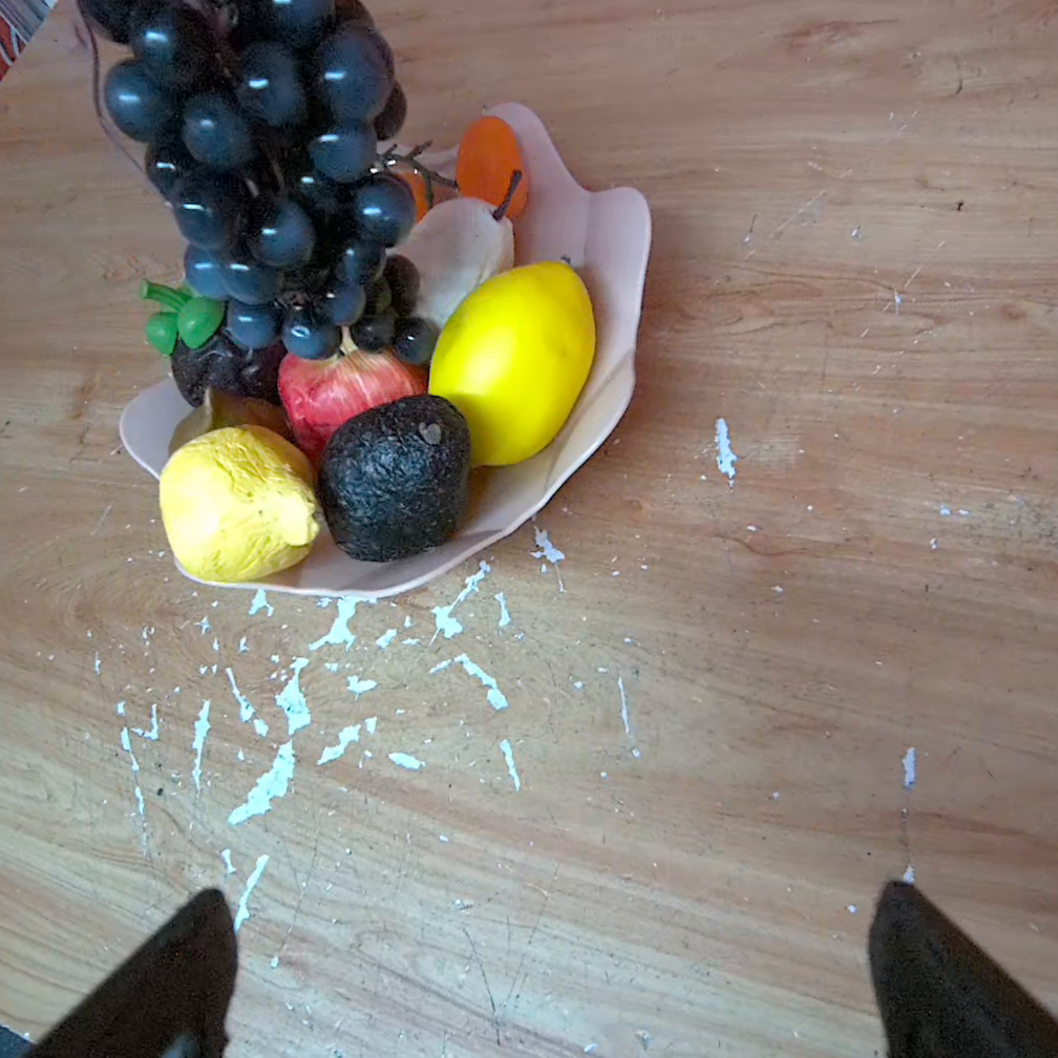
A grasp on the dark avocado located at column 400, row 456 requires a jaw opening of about 5.9 centimeters.
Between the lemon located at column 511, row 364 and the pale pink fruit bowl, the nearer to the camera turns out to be the lemon.
